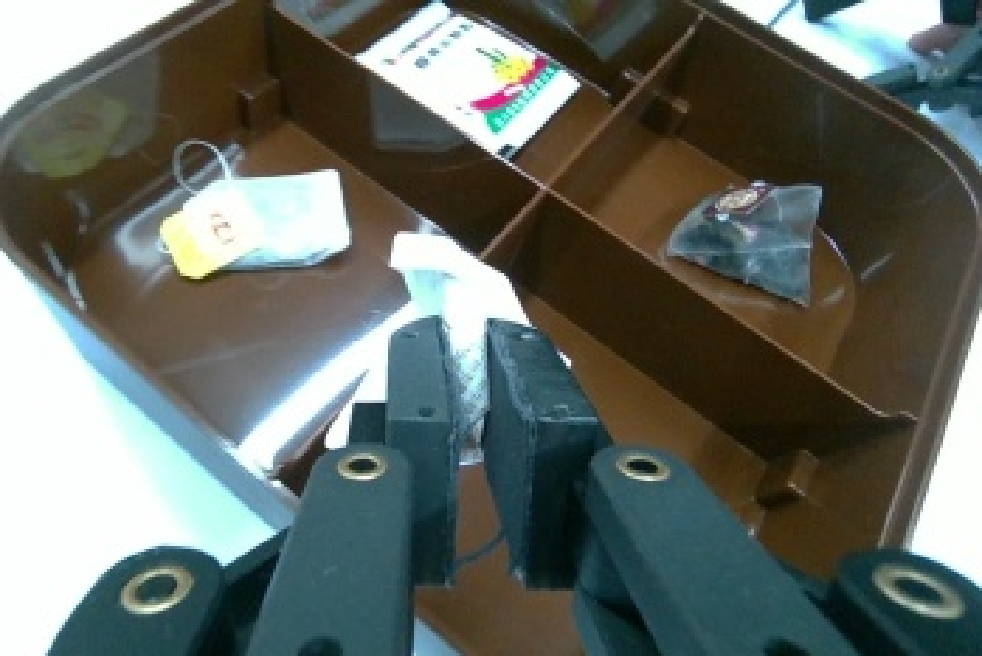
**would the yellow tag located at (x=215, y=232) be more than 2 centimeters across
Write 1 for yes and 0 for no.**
1

